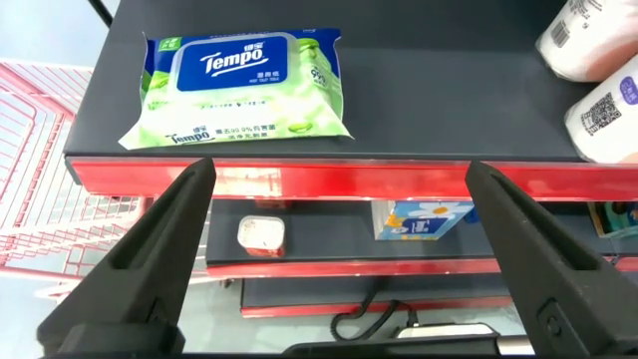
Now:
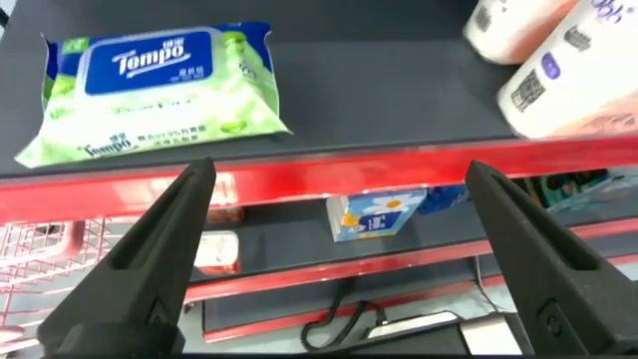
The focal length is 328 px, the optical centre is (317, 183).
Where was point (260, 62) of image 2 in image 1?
[329, 67]
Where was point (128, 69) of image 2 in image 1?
[213, 69]
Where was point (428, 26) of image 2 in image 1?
[498, 36]
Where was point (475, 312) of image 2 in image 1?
[513, 329]
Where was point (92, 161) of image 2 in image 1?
[175, 147]
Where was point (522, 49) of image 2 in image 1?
[600, 67]
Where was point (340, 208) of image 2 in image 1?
[386, 209]
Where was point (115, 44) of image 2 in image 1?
[203, 44]
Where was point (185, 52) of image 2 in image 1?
[264, 56]
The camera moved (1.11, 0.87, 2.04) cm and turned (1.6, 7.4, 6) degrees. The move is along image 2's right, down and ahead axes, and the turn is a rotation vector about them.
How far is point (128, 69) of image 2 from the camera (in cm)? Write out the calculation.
Same point in image 1: (213, 69)
Lens distortion: small
Corrected for the turn = (213, 69) rotated by (-1.6, -7.4, -6) degrees = (154, 88)
Parallax in x = 154 - 128 = 26 px
Pixels from centre = 154 - 317 = -163 px
Depth = (focal length * move right - pixels from centre * move ahead) / parallax = (328 * 1.11 - (-163) * 2.04) / 26 = (364.08 - (-332.52)) / 26 = 696.6 / 26 = 26.8 cm
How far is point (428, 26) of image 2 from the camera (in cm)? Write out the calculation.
Same point in image 1: (498, 36)
Lens distortion: small
Corrected for the turn = (498, 36) rotated by (-1.6, -7.4, -6) degrees = (430, 40)
Parallax in y = 40 - 26 = 14 px
Pixels from centre = 40 - 183 = -143 px
Depth = (focal length * move down - pixels from centre * move ahead) / parallax = (328 * 0.87 - (-143) * 2.04) / 14 = (285.36 - (-291.72)) / 14 = 577.08 / 14 = 41.2 cm
